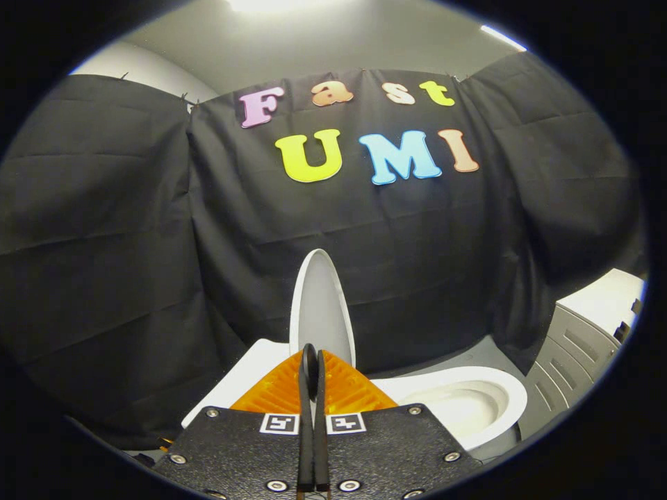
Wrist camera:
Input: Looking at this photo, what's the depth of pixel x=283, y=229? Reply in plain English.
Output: Pixel x=283, y=229 is at a depth of 99 cm.
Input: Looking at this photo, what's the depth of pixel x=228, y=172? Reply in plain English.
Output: Pixel x=228, y=172 is at a depth of 94 cm.
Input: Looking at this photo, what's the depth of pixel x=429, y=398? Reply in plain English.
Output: Pixel x=429, y=398 is at a depth of 41 cm.
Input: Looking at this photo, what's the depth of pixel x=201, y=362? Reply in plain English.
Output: Pixel x=201, y=362 is at a depth of 77 cm.
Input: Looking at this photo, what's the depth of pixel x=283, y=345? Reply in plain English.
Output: Pixel x=283, y=345 is at a depth of 52 cm.
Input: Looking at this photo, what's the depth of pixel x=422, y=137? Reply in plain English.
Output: Pixel x=422, y=137 is at a depth of 96 cm.
